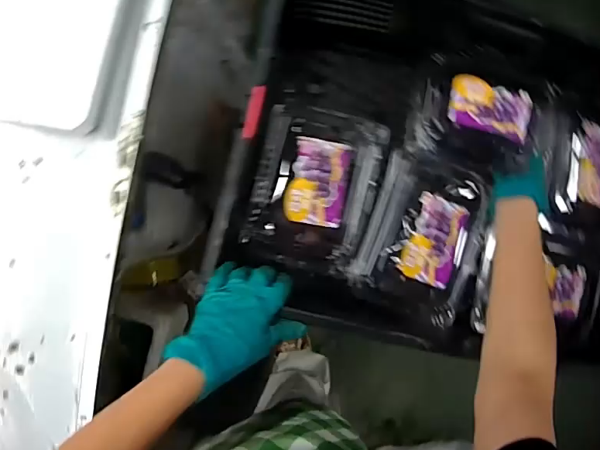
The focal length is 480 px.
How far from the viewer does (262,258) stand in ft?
2.083

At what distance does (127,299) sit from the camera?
105.8 centimetres

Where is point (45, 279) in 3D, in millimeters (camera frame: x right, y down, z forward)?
(-290, 67, 491)

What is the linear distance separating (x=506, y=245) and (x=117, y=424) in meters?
0.387

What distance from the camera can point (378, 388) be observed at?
4.268ft

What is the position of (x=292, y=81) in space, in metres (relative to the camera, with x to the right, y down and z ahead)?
(-0.008, -0.216, 0.697)

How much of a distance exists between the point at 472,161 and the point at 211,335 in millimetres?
426

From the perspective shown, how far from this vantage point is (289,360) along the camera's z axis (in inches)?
48.26

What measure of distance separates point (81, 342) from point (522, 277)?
46.3cm

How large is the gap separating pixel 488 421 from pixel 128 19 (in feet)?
1.854

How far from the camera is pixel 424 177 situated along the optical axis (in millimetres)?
699

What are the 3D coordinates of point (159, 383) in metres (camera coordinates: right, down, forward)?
(-0.112, 0.132, 0.365)

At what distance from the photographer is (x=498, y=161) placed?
0.627 m

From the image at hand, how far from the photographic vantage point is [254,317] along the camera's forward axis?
43.7 centimetres

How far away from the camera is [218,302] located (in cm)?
44.6

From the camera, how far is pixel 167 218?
95.5 cm
